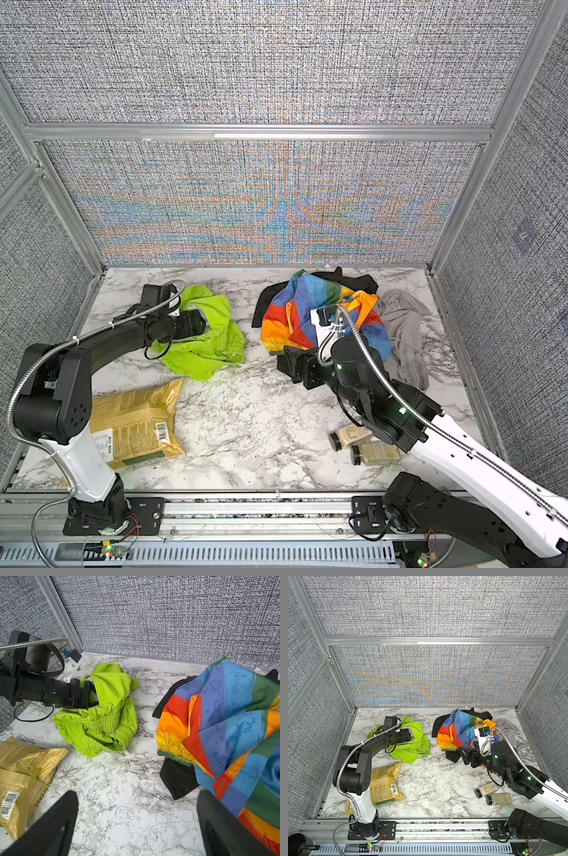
[request] Determine the axial distance between the fingertips and the pouch at <0, 784>.
Options: 30 inches | 15 inches | 7 inches | 60 inches
[reply] 7 inches
[request] Along the tool's pointing axis, how far past the tip is the rainbow garment at <260, 733>?
Options: 5 inches | 9 inches
[reply] 5 inches
[request] Distance from the jaw tips to the black garment at <177, 779> along the approach axis?
Options: 35 inches | 7 inches | 20 inches | 12 inches
[reply] 7 inches
[request] My fingers vs the black garment at <177, 779>: how far apart, left to right?
Options: right 4 inches | left 4 inches
[reply] right 4 inches
